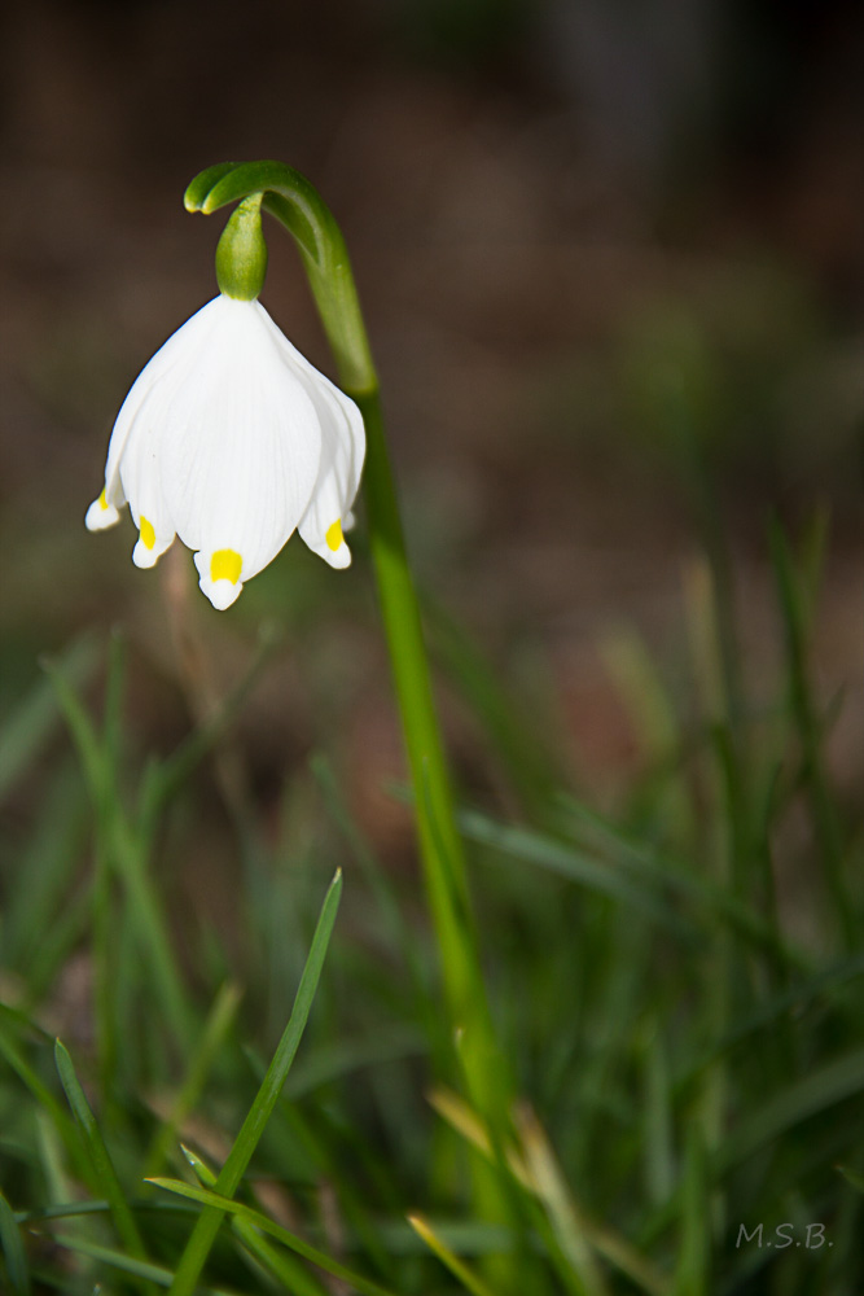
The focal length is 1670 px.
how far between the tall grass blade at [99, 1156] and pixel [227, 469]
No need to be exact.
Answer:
5 centimeters
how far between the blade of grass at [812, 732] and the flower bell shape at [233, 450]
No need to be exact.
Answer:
7 centimeters
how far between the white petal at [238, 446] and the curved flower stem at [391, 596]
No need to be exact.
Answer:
2 centimeters
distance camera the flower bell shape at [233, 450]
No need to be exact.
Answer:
12 centimeters
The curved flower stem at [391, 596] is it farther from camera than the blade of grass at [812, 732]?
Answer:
no
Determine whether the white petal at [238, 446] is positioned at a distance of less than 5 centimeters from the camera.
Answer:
no
